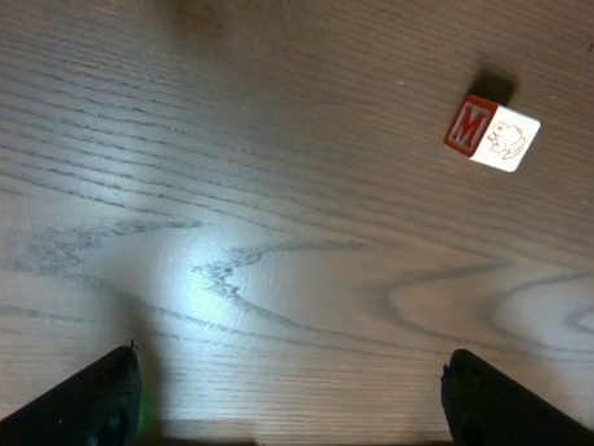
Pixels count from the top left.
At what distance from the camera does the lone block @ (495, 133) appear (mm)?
215

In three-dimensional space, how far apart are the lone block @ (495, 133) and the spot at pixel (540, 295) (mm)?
178

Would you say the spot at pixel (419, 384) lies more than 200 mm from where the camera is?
yes

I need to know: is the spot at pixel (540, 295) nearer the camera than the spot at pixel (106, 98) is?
no

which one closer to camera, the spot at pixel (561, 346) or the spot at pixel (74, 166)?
spot at pixel (74, 166)

